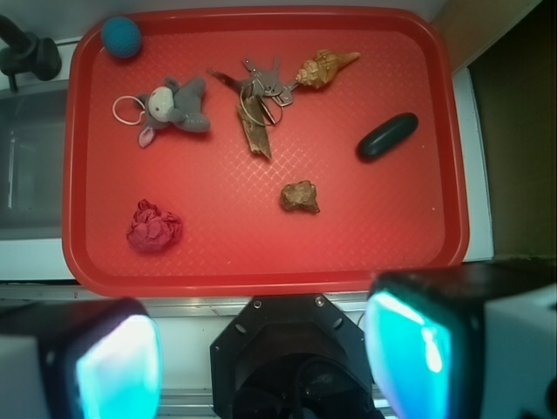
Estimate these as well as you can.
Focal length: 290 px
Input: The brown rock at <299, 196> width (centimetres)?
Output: 3.7
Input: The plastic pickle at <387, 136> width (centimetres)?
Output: 2.8
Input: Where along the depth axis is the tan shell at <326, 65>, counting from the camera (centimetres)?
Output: 31.1
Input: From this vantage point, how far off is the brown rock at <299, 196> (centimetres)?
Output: 29.7
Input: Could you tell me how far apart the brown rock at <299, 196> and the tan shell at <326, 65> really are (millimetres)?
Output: 150
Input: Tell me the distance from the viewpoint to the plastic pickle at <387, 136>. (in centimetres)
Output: 30.5
